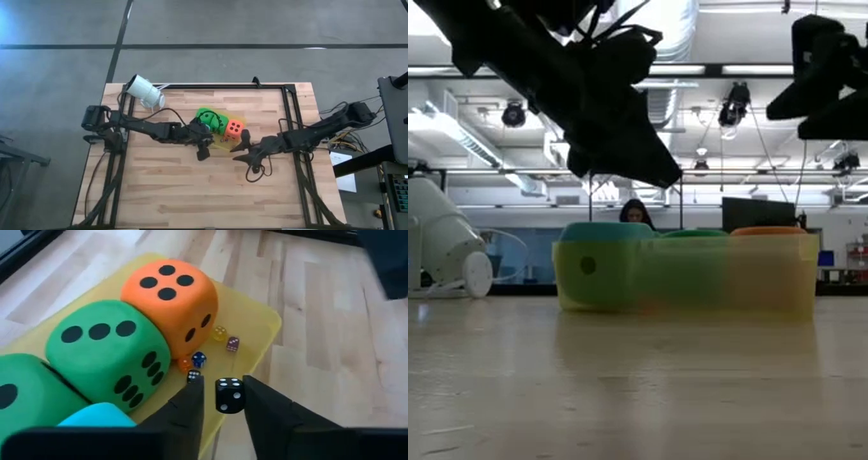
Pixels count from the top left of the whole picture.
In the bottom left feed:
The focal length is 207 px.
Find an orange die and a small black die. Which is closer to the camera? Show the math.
Orange die: pixel (169, 294), depth ≈ 19.2 cm
Small black die: pixel (227, 394), depth ≈ 10.0 cm
Comparison: 10.0 < 19.2
Closer: small black die
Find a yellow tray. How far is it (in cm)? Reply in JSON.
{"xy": [256, 319], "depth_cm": 23.1}
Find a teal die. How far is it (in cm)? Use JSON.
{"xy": [96, 417], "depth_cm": 12.5}
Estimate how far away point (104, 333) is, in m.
0.17
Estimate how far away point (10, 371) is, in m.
0.14
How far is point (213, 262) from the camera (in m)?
0.35
